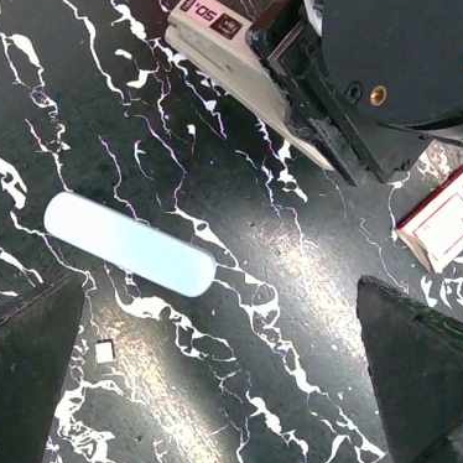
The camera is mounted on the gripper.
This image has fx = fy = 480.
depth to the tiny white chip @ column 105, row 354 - 31 cm
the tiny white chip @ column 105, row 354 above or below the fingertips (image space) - Below
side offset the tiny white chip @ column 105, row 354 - Left 7 cm
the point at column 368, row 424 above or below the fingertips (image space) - Below
